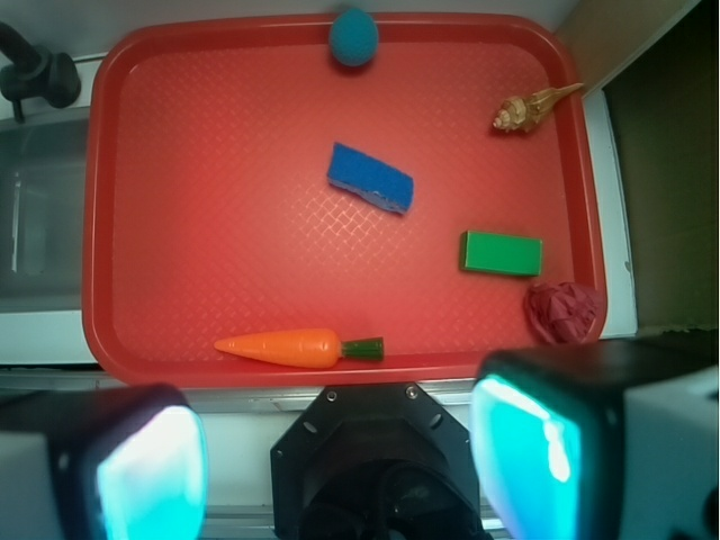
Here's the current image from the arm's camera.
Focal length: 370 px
(1) Give me the longest visible dimension of the tray. Use centimetres. Digits only.
Solution: 38.8
(2) Find the true width of the tray. Use centimetres. Digits only.
Solution: 24.7
(3) Tell me the distance between the tray seen at (x=170, y=225) and the carrot seen at (x=294, y=348). Use centimetres. Digits only.
Solution: 13.4
